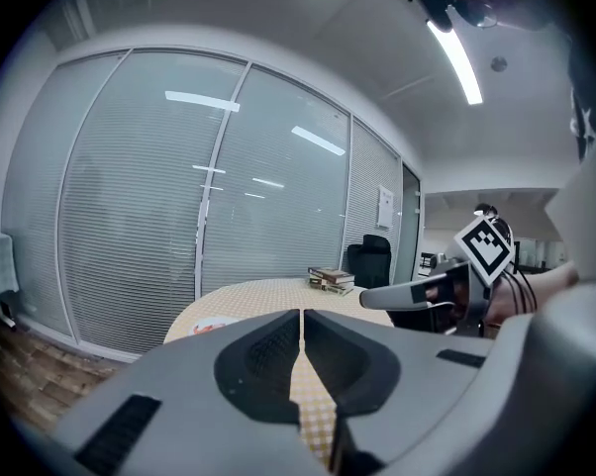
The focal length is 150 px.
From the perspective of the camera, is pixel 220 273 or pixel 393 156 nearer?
pixel 220 273

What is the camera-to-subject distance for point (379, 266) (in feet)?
4.361

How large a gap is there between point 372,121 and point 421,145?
1818 millimetres

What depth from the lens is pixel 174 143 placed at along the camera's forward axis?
64.8 centimetres

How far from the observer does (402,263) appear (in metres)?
2.153

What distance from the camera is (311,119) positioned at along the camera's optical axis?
3.526 feet

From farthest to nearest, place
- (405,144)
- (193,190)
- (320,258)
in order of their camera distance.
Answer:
(405,144), (320,258), (193,190)

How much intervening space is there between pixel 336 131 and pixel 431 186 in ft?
7.739

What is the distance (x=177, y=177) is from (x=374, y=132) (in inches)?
79.06

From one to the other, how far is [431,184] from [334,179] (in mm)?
2451

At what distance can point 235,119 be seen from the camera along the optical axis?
0.800 metres

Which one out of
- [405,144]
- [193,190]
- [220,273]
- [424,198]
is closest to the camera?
[193,190]

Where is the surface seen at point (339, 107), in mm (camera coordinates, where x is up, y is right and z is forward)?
(1326, 419, 1205)

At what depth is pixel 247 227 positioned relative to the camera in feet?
3.000

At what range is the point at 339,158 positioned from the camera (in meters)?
1.241

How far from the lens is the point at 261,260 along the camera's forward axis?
0.977 m

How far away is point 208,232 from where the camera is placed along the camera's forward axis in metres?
0.806

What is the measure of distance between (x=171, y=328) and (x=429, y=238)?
3597 millimetres

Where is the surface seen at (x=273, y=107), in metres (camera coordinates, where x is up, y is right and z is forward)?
(0.992, -0.181, 0.913)

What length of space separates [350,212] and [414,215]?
189.0 centimetres

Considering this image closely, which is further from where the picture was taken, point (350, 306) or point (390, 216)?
point (390, 216)

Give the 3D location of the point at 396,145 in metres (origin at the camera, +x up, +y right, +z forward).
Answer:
(1.354, 1.449, 1.767)

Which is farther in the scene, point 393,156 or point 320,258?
point 393,156
